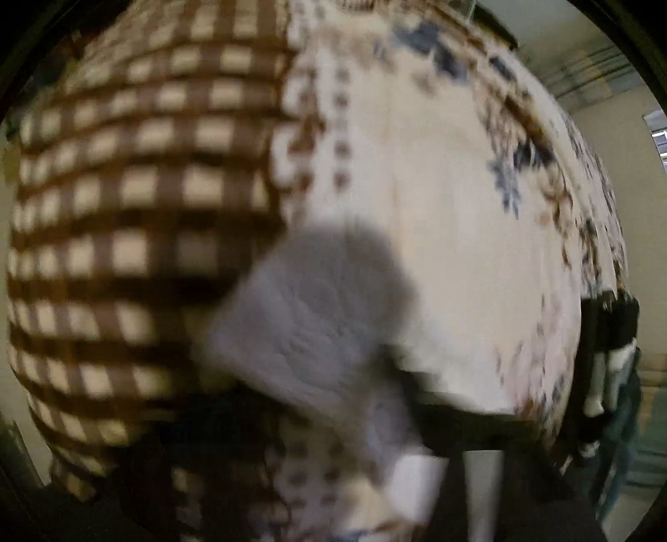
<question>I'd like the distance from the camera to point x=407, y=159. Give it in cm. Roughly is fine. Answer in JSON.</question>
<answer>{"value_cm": 11}</answer>
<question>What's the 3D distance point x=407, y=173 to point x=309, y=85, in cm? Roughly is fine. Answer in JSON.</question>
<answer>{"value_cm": 6}</answer>
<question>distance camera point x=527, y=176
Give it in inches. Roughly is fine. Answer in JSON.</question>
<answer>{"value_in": 6}</answer>
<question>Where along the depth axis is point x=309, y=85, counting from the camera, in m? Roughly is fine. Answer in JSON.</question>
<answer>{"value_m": 0.09}</answer>
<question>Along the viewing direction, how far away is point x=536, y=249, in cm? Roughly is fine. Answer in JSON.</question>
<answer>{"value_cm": 15}</answer>
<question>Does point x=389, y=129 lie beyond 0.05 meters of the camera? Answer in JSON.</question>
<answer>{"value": true}</answer>
